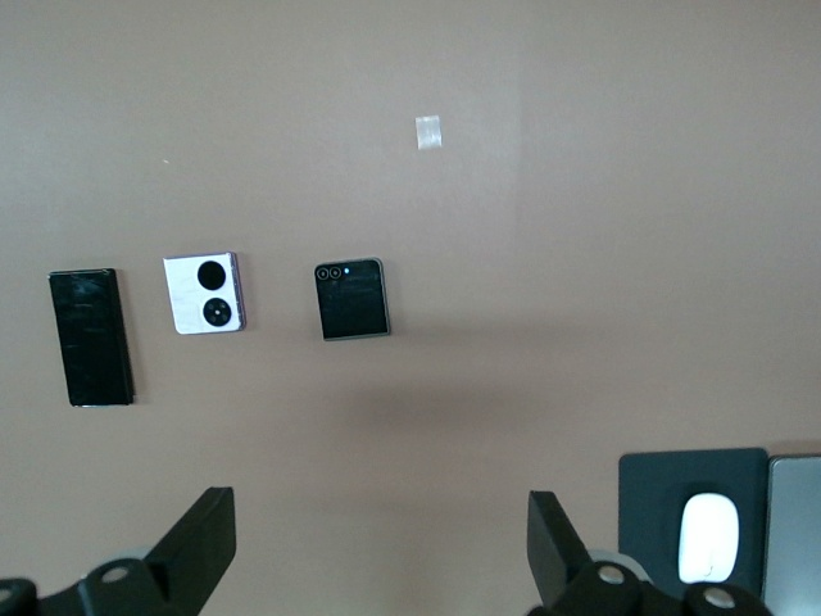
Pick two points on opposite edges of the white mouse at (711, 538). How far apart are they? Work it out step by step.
True size ≈ 6.1 cm
Edges: (680, 538), (738, 538)
Size in pixels = 738 - 680 = 58 px
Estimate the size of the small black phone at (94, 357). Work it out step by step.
True size ≈ 15.4 cm
Edges: (81, 271), (102, 405)
Size in pixels = √((102 - 81)² + (405 - 271)²) = 136 px
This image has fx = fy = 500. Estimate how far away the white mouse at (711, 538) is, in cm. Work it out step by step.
Depth = focal length × true size / size in pixels = 500 × 6.1 / 58 = 52.6 cm
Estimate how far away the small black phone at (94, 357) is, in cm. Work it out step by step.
Depth = focal length × true size / size in pixels = 500 × 15.4 / 136 = 56.6 cm
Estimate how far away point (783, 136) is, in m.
0.485
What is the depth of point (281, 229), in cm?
53.2
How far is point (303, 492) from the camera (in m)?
0.585
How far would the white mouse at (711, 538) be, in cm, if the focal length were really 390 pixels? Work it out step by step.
Depth = focal length × true size / size in pixels = 390 × 6.1 / 58 = 41.0 cm
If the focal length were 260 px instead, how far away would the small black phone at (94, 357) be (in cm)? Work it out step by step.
Depth = focal length × true size / size in pixels = 260 × 15.4 / 136 = 29.4 cm
